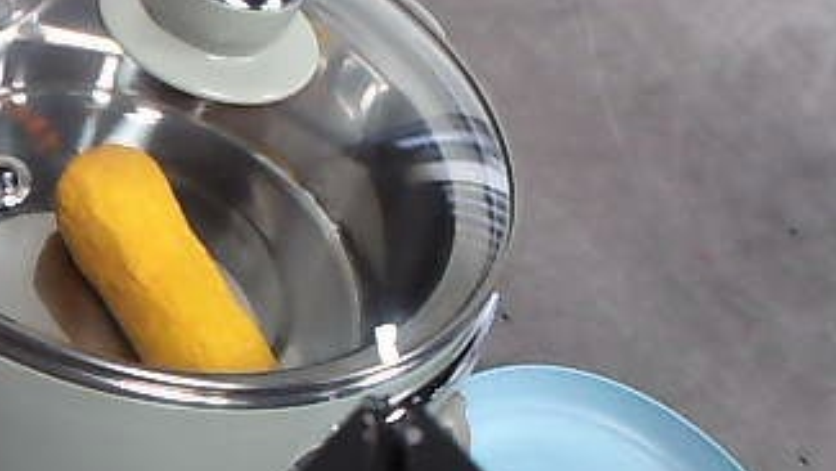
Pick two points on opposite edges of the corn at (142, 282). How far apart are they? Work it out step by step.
Real span ≈ 4.0 cm
Edges: (107, 305), (204, 243)
Apparent span = √((204 − 107)² + (305 − 243)²) = 115 px
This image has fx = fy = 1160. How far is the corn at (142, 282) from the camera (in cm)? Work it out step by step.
Distance = focal length × real span ÷ apparent span = 1160 × 4.0 ÷ 115 = 40.3 cm
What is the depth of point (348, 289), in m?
0.464
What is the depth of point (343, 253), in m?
0.473
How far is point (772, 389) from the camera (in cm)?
60.4
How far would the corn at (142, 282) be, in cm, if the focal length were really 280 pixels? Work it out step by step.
Distance = focal length × real span ÷ apparent span = 280 × 4.0 ÷ 115 = 9.7 cm
